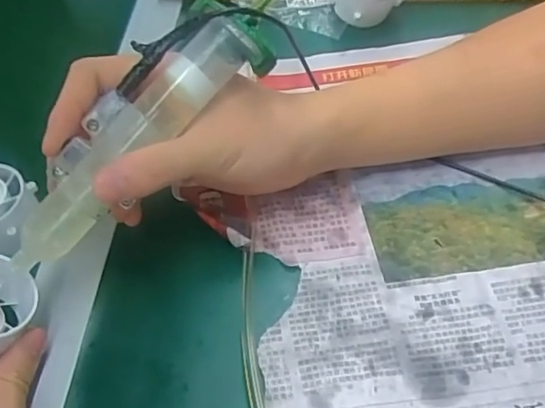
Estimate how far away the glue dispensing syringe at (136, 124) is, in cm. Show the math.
Opposite edges: (13, 260), (257, 40)
Real size ≈ 16.0 cm
Apparent size = √((257 - 13)² + (260 - 40)²) = 329 px
Focal length ≈ 570 px
Depth = focal length · real size / apparent size = 570 · 16.0 / 329 = 27.7 cm
